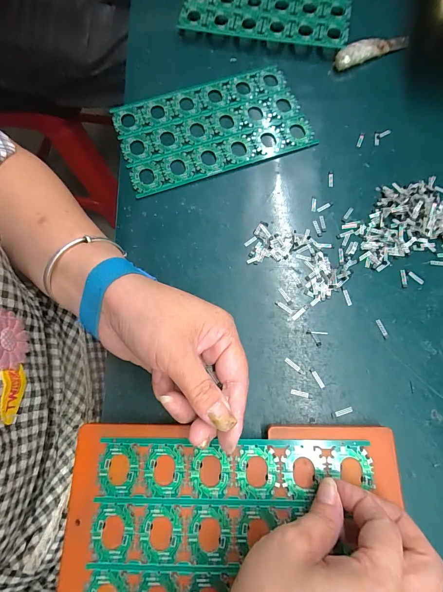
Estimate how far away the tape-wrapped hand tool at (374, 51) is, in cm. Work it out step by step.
Opposite edges: (333, 63), (407, 36)
Physical size across the line of sight ≈ 9.6 cm
Size in pixels = √((407 − 333)² + (63 − 36)²) = 79 px
Focal length ≈ 300 px
Distance = focal length × physical size / size in pixels = 300 × 9.6 / 79 = 36.5 cm
